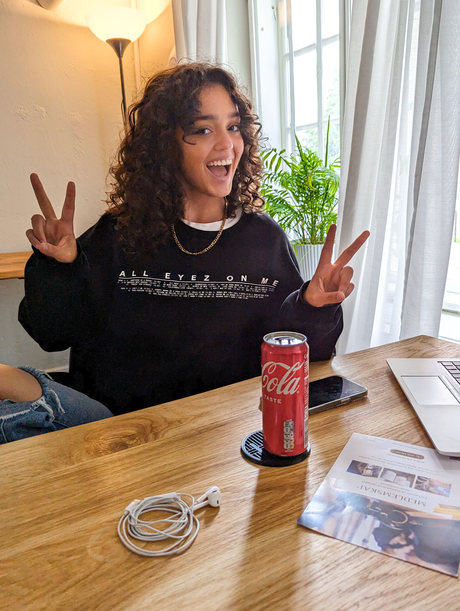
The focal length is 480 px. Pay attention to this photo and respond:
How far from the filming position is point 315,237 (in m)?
2.14

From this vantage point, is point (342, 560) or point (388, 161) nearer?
point (342, 560)

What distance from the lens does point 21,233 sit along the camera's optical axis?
2.95 metres

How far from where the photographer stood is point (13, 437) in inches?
32.2

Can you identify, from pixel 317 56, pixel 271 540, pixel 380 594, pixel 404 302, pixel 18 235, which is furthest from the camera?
pixel 18 235

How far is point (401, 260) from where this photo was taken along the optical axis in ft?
5.57

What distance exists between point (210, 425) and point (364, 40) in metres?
1.50

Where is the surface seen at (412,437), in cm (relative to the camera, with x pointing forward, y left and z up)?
(72, -28, -20)

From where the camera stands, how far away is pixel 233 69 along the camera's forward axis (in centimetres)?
270

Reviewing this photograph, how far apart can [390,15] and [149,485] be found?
5.58 ft

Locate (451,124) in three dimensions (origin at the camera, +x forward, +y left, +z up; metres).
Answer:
(1.41, -0.66, 0.53)

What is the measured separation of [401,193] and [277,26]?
1.60 m

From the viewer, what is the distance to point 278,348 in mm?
634

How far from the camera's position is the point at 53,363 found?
3.12m

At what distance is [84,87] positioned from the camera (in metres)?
2.98

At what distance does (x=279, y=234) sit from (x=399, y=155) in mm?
569

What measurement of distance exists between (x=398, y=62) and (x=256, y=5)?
144 centimetres

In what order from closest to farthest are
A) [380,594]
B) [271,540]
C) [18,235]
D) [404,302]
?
[380,594]
[271,540]
[404,302]
[18,235]

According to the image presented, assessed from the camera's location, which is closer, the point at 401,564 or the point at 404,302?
the point at 401,564

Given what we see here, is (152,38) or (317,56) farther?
(152,38)

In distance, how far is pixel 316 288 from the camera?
1.06 meters

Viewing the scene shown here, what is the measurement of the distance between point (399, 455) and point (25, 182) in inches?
111

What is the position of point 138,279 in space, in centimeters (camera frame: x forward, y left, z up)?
(134, 26, 7)
